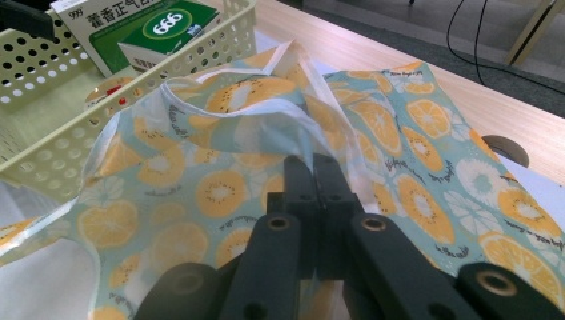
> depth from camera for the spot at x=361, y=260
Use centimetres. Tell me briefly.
About 6.5 centimetres.
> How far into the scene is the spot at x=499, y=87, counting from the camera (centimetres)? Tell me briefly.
Maybe 114.1 centimetres.
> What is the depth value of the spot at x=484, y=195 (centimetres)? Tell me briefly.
Approximately 21.4 centimetres.
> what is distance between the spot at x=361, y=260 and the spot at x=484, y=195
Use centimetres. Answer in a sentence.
They're about 19.9 centimetres apart.
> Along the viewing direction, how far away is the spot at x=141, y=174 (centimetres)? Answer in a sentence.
Its depth is about 17.7 centimetres.
